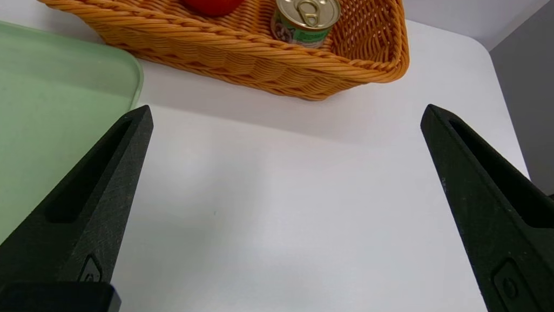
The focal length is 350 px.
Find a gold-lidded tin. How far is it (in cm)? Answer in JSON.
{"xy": [309, 8], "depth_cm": 34.9}
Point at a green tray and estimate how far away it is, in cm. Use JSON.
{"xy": [21, 92], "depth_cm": 28.6}
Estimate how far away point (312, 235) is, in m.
0.283
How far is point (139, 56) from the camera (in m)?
0.326
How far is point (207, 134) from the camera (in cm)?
30.7
